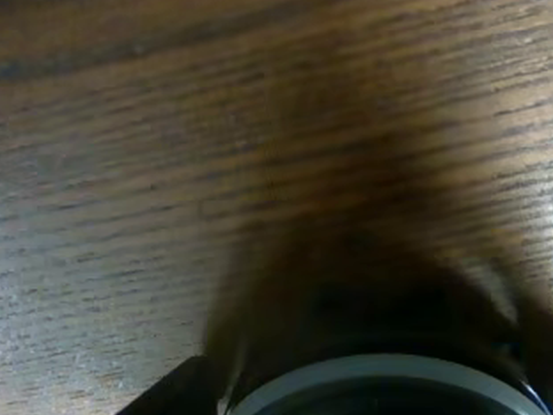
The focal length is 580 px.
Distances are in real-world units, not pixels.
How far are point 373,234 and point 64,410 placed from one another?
0.215ft

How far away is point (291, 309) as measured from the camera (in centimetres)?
9.4

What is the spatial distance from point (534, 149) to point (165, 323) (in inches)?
2.54

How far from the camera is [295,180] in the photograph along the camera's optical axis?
8.4cm

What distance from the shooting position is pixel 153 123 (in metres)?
0.084

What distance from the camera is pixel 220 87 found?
0.264 ft

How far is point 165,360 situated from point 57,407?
0.023 m

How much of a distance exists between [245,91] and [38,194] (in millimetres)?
36

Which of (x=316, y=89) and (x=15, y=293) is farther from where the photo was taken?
(x=15, y=293)

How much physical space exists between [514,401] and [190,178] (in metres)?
0.054

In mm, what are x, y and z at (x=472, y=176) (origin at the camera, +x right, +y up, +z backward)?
(28, 4, -80)

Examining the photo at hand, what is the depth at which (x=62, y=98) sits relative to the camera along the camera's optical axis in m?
0.085

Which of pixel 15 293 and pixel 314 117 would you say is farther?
pixel 15 293

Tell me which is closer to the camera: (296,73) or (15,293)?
(296,73)

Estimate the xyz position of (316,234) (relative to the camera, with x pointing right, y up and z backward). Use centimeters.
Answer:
(0.6, -0.4, -8.8)

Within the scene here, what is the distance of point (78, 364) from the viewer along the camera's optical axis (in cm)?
10.6

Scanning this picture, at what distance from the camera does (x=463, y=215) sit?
8.2cm

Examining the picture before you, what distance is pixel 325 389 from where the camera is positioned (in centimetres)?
7.3

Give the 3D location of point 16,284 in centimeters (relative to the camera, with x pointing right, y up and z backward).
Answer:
(-4.1, -1.2, -10.1)

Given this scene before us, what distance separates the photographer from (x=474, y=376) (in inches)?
2.74
